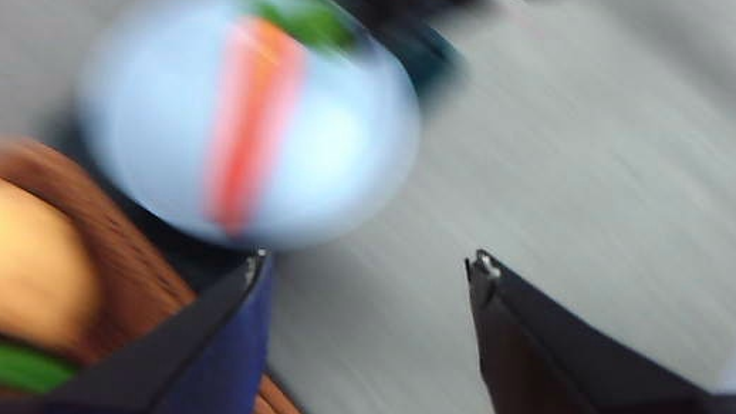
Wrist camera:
To center on the carrot located at [246, 121], the arm must translate left.
The gripper's remaining advance to be level with the carrot located at [246, 121] is 0.316 m.
